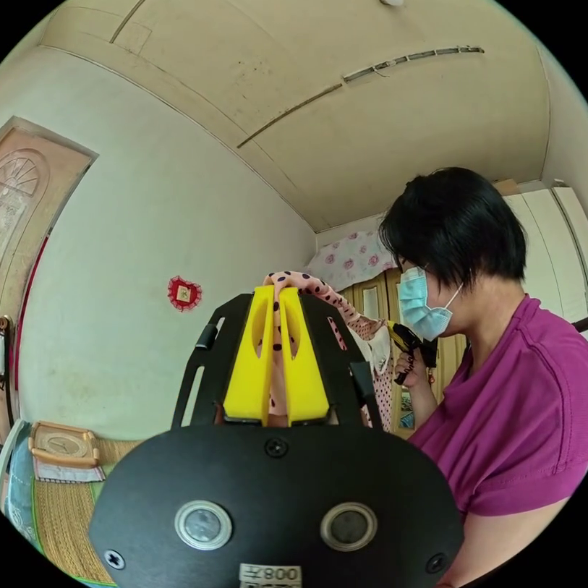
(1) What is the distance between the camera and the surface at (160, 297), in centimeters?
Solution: 165.8 centimeters
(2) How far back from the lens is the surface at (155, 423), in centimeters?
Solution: 136.8 centimeters
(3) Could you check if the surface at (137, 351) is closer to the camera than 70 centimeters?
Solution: nope
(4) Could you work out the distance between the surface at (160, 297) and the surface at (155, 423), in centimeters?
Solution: 121.8 centimeters
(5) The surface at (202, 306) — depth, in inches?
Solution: 80.1 inches
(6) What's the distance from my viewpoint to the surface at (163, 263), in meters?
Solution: 1.701 meters
